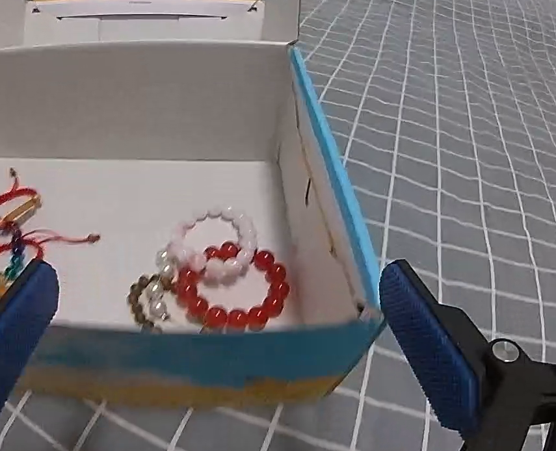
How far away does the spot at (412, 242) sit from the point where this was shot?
12.3 inches
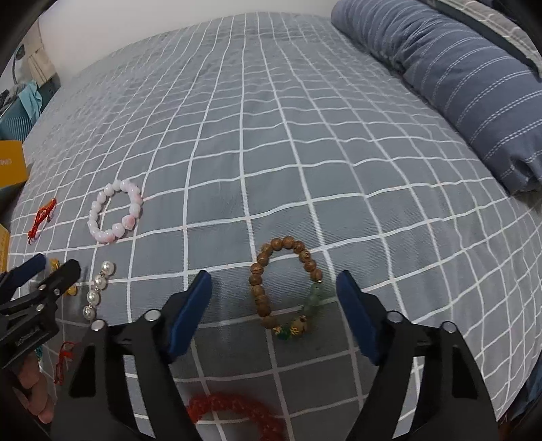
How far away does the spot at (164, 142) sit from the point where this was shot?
8.0 inches
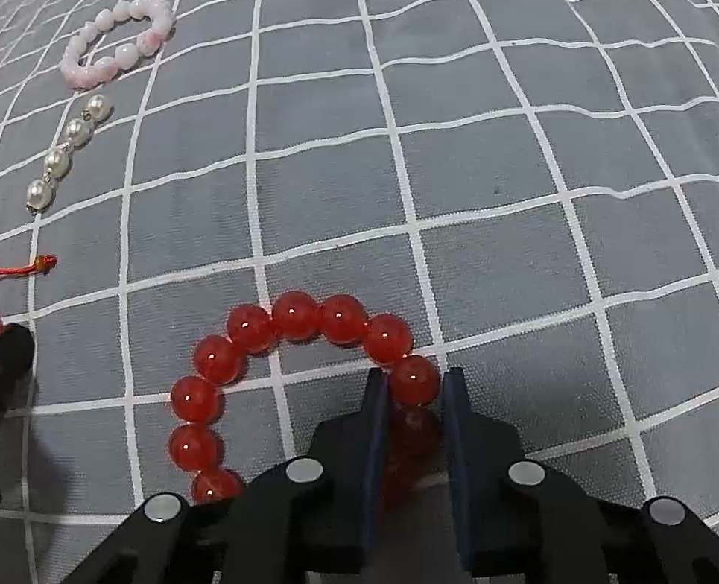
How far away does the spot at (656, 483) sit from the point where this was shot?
3.8 inches
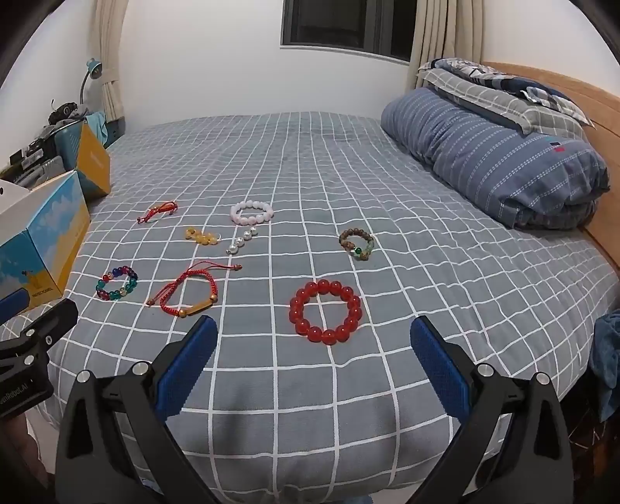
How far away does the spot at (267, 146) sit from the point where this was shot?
29.4 inches
